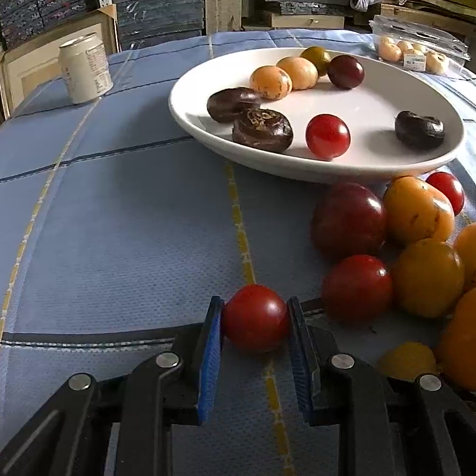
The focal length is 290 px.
Query: To remove the part of the white oval plate at (354, 172) from the shot by discarding one half, right or left, which half goes?
[1] left
[2] right
Result: 2
Query: If the white oval plate at (354, 172) were pushed sideways toward the image's middle, would it go right or left?
[1] left
[2] right
Result: 1
